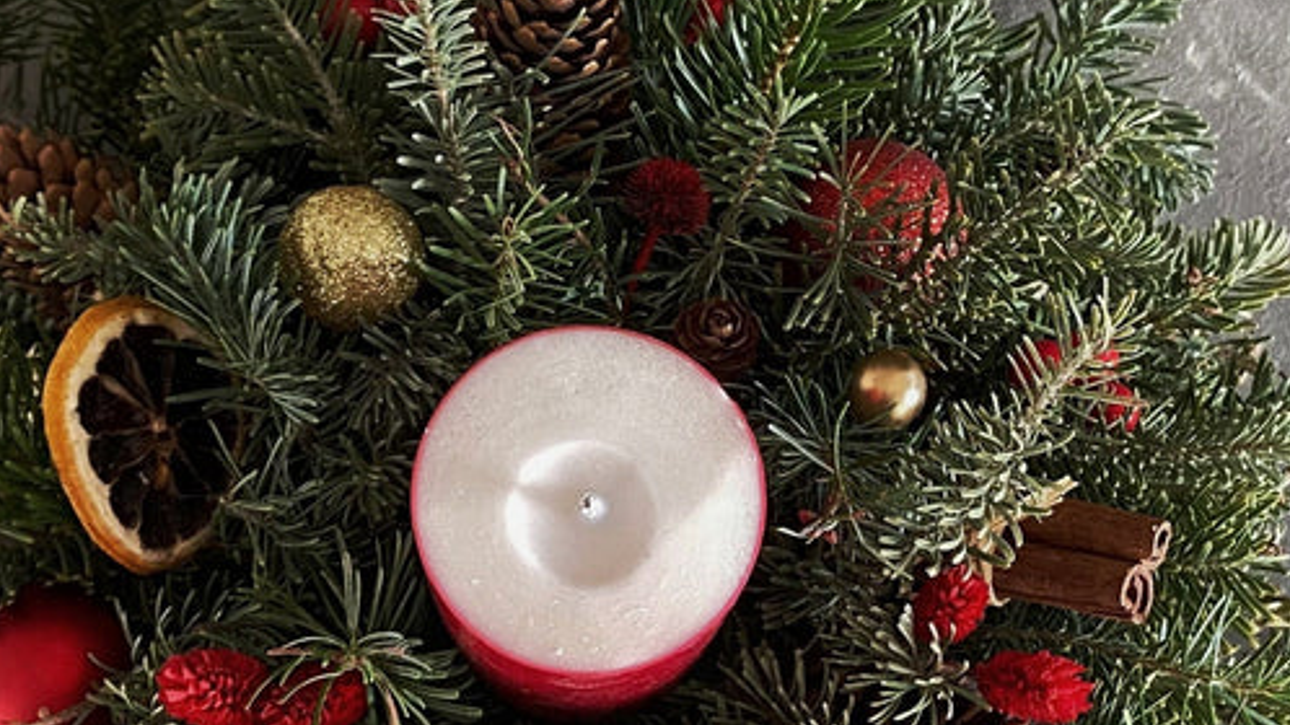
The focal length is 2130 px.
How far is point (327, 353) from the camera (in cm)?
46.6
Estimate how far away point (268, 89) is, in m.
0.466
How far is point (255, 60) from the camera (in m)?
0.465
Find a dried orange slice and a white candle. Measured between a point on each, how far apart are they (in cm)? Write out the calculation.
Dried orange slice: at (135, 433), depth ≈ 44.7 cm
White candle: at (586, 516), depth ≈ 40.5 cm
Difference across the image ≈ 9.6 cm
Depth difference = 44.7 − 40.5 = 4.2 cm
Total distance = √(difference across the image² + depth difference²) = √(9.6² + 4.2²) = 10.5 cm
